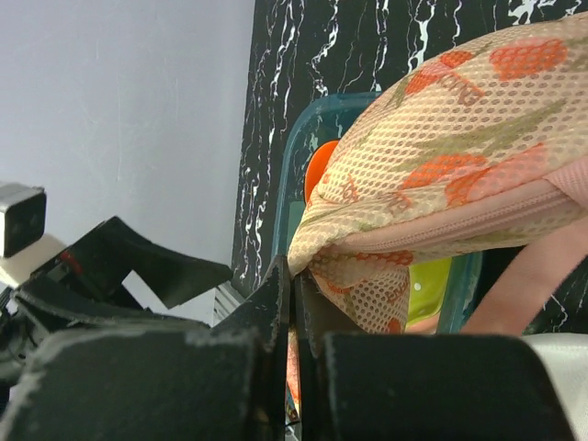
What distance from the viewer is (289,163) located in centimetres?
42.8

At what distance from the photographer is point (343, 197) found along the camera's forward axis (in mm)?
143

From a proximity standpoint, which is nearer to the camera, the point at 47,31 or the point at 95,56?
the point at 47,31

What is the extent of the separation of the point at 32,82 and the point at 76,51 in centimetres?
8.3

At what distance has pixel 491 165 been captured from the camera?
0.383ft

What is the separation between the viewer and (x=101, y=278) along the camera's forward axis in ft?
0.950

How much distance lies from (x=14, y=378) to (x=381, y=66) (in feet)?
1.513

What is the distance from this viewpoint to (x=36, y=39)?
0.546 metres

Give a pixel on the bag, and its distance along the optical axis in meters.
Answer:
(442, 138), 0.129 meters

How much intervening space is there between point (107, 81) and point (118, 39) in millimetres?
71

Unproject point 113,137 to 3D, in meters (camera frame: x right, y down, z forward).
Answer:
(-0.330, -0.156, 0.641)

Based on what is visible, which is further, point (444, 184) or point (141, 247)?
point (141, 247)

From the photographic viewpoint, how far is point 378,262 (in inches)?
5.30

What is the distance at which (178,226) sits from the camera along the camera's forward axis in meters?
0.753

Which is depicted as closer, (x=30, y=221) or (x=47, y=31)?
(x=30, y=221)

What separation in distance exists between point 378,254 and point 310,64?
46.0cm

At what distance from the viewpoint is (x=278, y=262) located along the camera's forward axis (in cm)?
13.6

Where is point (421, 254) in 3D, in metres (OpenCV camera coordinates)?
(0.045, 0.011, 0.130)
